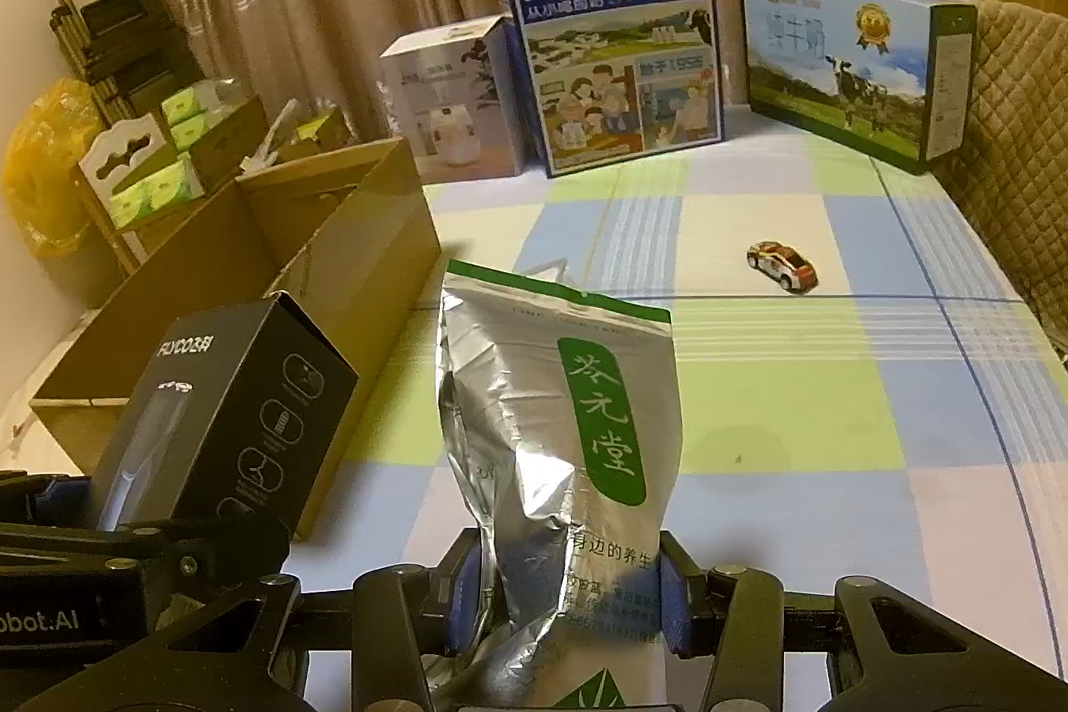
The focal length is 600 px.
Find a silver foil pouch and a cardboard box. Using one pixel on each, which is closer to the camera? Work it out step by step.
Silver foil pouch: pixel (560, 409), depth: about 13.6 cm
Cardboard box: pixel (859, 59), depth: about 52.3 cm
Comparison: 13.6 < 52.3
Closer: silver foil pouch
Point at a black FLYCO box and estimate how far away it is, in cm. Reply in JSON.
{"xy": [226, 427], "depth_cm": 14.4}
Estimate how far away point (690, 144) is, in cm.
65.2
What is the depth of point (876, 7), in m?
0.461
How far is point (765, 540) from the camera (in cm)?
30.0
